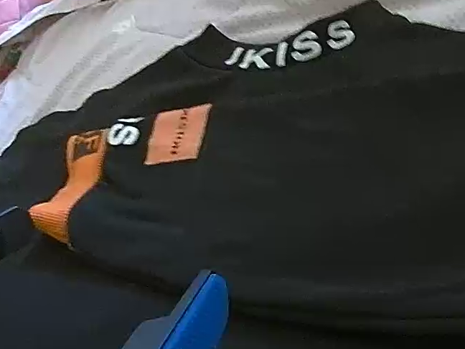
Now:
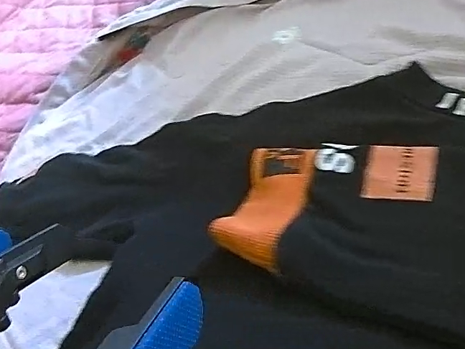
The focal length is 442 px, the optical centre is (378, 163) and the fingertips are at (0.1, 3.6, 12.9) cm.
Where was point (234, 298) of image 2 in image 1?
[47, 275]
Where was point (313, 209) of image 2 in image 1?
[103, 183]
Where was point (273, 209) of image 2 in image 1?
[76, 189]
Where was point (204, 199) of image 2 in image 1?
[38, 192]
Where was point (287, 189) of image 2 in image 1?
[87, 169]
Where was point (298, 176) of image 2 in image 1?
[96, 155]
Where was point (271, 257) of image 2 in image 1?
[65, 233]
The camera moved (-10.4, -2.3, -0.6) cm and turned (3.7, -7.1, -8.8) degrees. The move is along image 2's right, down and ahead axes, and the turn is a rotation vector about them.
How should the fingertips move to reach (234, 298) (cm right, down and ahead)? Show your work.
Same point in image 1: (47, 275)
Lens distortion: too large to triangulate
Estimated depth ≈ 23.4 cm
Right of the camera ≈ -8.1 cm
Down from the camera ≈ 7.7 cm
From the fingertips = (right, down, depth) − fingertips = (-8.1, 7.7, 23.4) − (0.1, 3.6, 12.9) = (-8.2, 4.1, 10.5) cm
Between the fingers? no
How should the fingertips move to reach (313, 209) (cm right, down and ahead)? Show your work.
Same point in image 1: (103, 183)
Lens distortion: too large to triangulate
Estimated depth ≈ 26.6 cm
Right of the camera = (x − centre x) × depth / focal length = (313 − 378) × 26.6 / 442 = -3.9 cm
Down from the camera = (y − centre y) × depth / focal length = (209 − 163) × 26.6 / 442 = 2.8 cm
From the fingertips = (right, down, depth) − fingertips = (-3.9, 2.8, 26.6) − (0.1, 3.6, 12.9) = (-4.0, -0.8, 13.7) cm
Between the fingers? no
